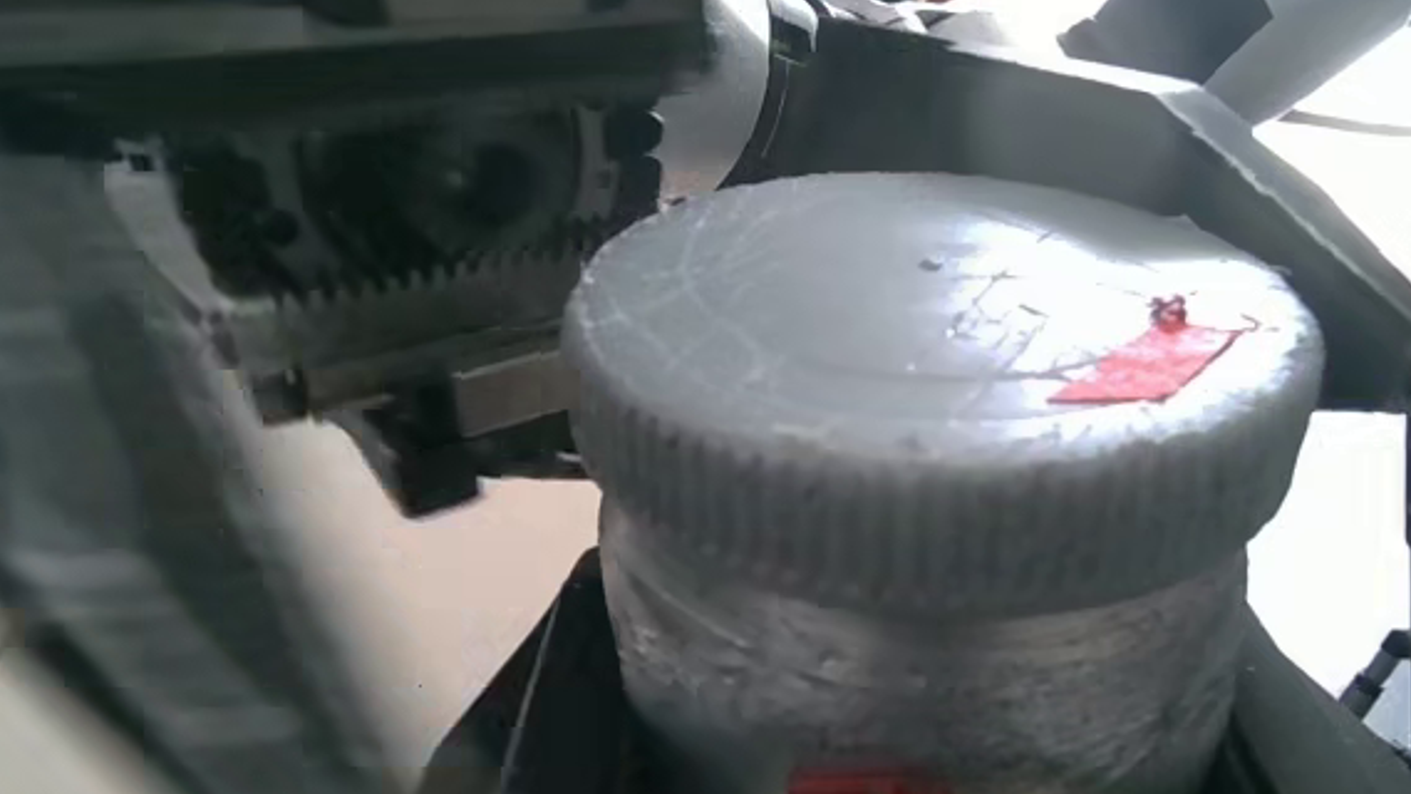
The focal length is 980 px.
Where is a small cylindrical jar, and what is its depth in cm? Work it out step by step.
Position in the image: (891, 748)
Edges: (618, 636), (1244, 600)
Apparent size = √((1244 − 618)² + (636 − 600)²) = 627 px
Real size ≈ 4.0 cm
Distance from the camera = focal length × real size ÷ apparent size = 980 × 4.0 ÷ 627 = 6.3 cm
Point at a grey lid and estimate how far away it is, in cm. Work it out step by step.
Position in the image: (824, 363)
Edges: (579, 380), (1312, 406)
Apparent size = √((1312 − 579)² + (406 − 380)²) = 733 px
Real size ≈ 4.3 cm
Distance from the camera = focal length × real size ÷ apparent size = 980 × 4.3 ÷ 733 = 5.7 cm
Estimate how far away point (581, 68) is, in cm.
9.0
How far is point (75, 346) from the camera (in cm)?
6.2
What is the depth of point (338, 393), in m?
0.096
